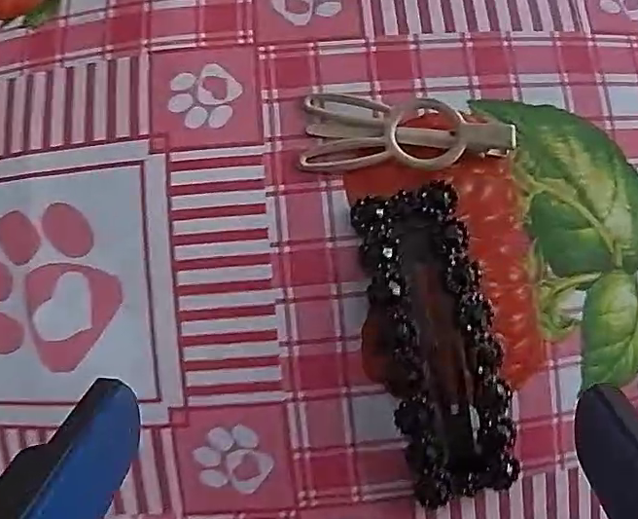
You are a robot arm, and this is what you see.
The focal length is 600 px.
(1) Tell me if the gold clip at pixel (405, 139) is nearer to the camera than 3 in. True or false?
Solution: false
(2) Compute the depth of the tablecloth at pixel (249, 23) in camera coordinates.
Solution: 15.6 cm
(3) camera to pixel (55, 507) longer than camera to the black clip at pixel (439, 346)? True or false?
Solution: false
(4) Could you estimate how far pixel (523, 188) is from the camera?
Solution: 15.2 cm
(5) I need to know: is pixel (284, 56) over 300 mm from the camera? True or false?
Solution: false
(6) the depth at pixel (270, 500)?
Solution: 14.5 cm
